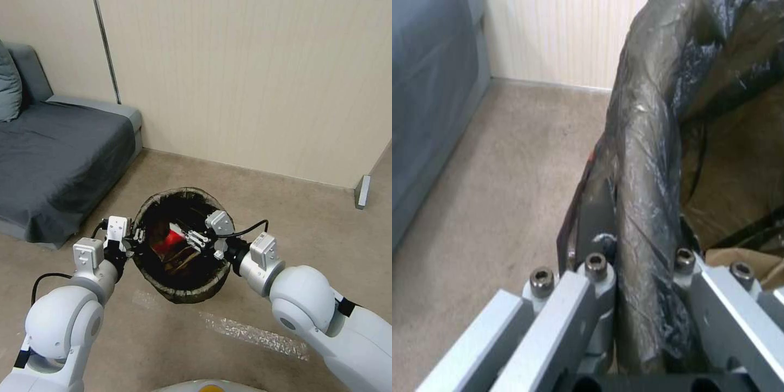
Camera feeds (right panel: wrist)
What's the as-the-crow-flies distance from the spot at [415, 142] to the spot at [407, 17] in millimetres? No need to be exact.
188
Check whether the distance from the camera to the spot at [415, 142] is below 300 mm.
No
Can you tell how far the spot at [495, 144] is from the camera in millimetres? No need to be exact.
804
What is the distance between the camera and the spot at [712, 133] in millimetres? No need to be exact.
211
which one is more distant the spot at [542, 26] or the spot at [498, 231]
spot at [542, 26]
